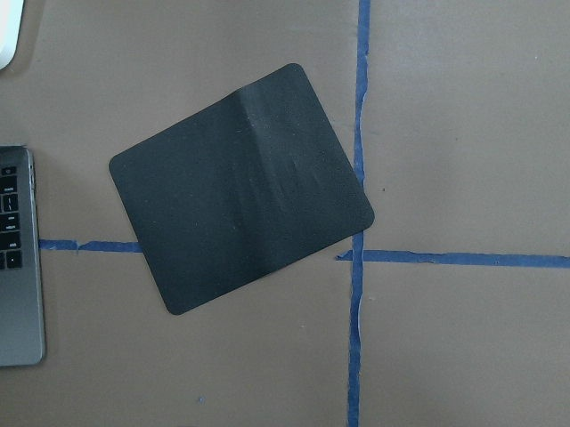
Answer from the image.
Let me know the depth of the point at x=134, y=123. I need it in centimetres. Approximately 40.1 cm
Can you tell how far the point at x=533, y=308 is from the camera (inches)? Approximately 13.2 in
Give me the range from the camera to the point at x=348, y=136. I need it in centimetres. Approximately 36.7 cm
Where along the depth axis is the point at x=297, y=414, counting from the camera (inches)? Approximately 14.2 in
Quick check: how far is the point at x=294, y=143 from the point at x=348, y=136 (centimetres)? Approximately 4.9 cm
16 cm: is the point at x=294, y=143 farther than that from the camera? Yes
